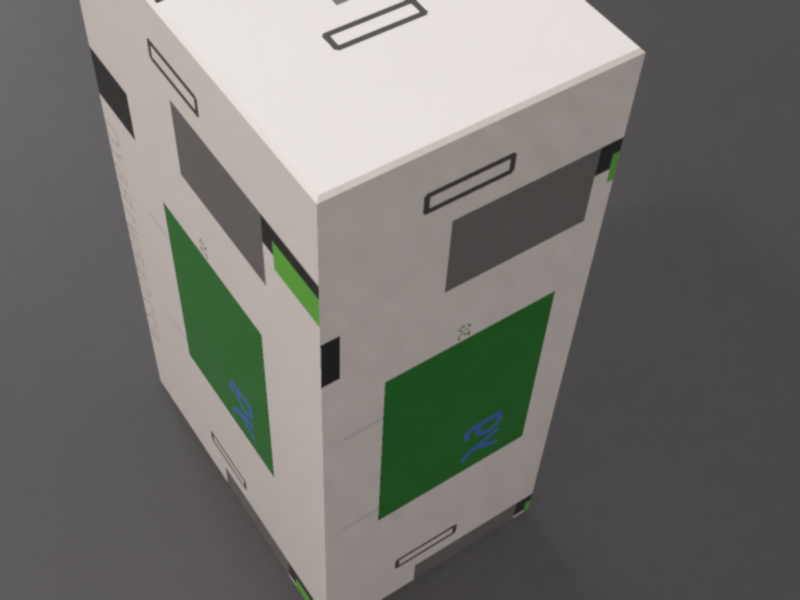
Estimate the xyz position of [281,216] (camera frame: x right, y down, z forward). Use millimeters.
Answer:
(-19, -14, 194)

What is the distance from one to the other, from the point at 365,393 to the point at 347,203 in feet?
0.184

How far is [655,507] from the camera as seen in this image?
33.2cm

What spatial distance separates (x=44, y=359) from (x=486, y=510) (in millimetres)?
140

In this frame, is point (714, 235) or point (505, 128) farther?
point (714, 235)

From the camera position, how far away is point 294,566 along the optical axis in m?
0.304

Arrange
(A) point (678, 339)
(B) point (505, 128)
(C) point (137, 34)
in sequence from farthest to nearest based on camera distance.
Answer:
(A) point (678, 339), (C) point (137, 34), (B) point (505, 128)

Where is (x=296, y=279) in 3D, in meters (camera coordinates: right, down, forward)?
(-0.017, -0.003, 0.202)

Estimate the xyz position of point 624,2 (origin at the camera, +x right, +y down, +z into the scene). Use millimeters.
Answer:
(88, -116, 468)

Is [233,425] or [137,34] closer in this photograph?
[137,34]

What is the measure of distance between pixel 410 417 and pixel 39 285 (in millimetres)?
171

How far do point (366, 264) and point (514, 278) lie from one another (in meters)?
0.044

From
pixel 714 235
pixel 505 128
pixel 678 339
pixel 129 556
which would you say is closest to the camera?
pixel 505 128

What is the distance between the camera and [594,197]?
227mm

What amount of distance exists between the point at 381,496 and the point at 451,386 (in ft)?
0.114

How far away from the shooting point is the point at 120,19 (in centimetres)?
22.4

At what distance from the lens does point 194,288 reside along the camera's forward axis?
0.266 metres

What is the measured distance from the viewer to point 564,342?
266 mm

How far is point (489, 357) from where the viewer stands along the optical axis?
24.9 cm

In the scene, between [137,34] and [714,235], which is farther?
[714,235]

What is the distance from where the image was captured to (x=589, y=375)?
35.9cm

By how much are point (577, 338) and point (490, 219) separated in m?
0.163

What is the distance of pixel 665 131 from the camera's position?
425 mm
